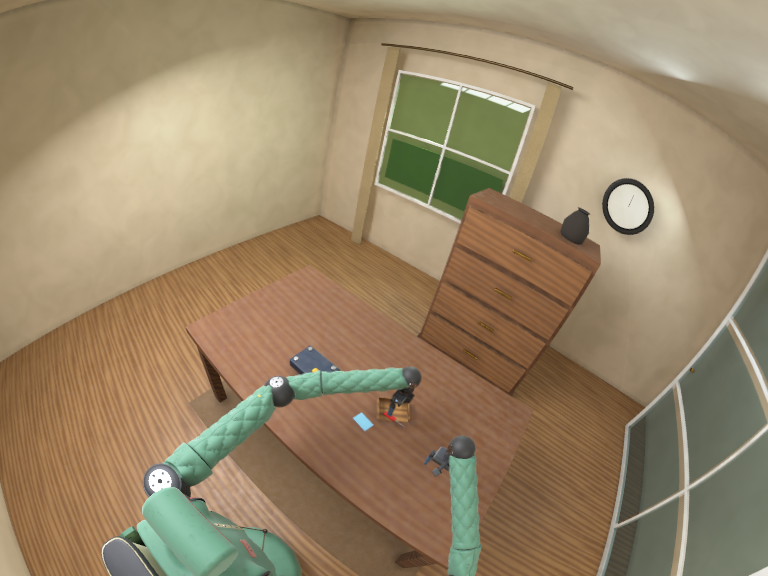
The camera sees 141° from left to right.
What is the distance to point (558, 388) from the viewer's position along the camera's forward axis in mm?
2681

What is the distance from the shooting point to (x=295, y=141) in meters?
3.467

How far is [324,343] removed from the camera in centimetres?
167.4

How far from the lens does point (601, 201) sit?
2.293 metres

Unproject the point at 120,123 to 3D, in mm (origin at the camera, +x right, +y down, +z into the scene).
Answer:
(-2227, -1390, 1701)

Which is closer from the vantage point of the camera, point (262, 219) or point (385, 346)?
point (385, 346)

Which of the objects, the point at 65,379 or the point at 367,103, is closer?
the point at 65,379

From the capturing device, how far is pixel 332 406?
1374 mm

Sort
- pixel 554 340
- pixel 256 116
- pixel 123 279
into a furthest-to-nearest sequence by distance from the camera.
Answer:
1. pixel 554 340
2. pixel 256 116
3. pixel 123 279

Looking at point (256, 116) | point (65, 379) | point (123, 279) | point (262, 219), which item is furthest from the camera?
point (262, 219)

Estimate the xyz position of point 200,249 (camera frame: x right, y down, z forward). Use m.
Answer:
(-2.108, -0.442, 3.140)

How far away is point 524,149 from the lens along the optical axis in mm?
2551

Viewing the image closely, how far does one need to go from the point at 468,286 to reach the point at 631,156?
193.4cm

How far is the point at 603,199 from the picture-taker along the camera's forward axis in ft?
7.084

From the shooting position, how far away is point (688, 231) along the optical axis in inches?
71.61

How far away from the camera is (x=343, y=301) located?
1.984m

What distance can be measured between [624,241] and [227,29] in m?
4.219

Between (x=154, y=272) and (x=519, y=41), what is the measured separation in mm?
4352

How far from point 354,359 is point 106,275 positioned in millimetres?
2711

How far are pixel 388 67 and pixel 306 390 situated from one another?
3.257 meters

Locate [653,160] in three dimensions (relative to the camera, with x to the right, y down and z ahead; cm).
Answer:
(233.8, -110.6, 182.7)

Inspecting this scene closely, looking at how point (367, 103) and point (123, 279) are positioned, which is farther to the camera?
point (367, 103)

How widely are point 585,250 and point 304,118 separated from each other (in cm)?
336.2
